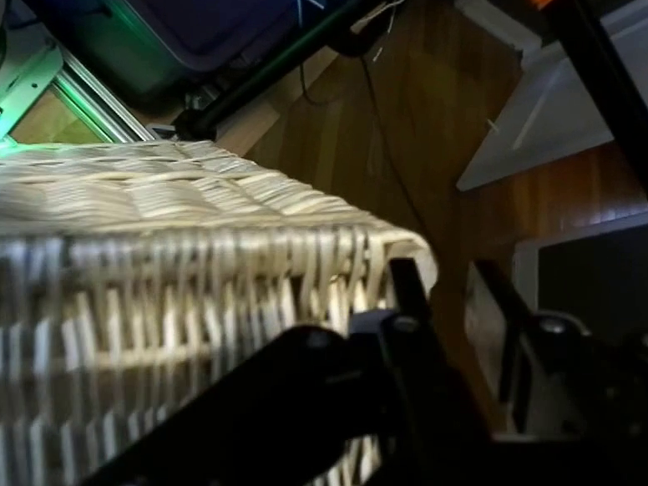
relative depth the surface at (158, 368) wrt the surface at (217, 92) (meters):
-0.64
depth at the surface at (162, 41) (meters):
0.65
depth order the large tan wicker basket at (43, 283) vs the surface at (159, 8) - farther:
surface at (159, 8)
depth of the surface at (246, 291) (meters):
0.15
